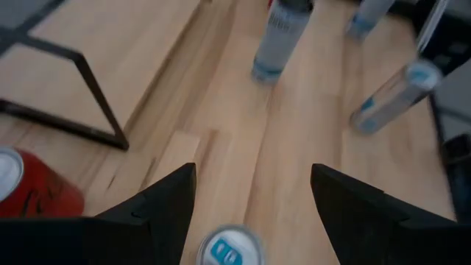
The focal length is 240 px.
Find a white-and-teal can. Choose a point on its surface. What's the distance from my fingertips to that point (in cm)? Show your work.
Where the fingertips would meet: at (259, 176), depth ≈ 11.0 cm
White-and-teal can: at (290, 11), depth ≈ 30.9 cm
Forward = object depth - fingertip depth = 30.9 - 11.0 = 19.9 cm
Right of the fingertips ≈ 5.9 cm
Down from the fingertips ≈ -18.0 cm
Straight-line distance = √(forward² + right² + down²) = √(19.9² + 5.9² + (-18.0)²) = 27.5 cm
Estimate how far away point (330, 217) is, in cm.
8.9
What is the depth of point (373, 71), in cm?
52.5
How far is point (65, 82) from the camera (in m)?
0.317
